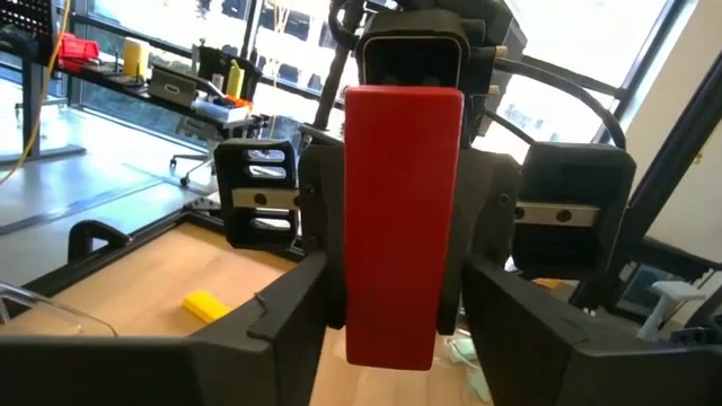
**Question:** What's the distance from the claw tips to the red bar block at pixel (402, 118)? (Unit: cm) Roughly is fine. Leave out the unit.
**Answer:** 5

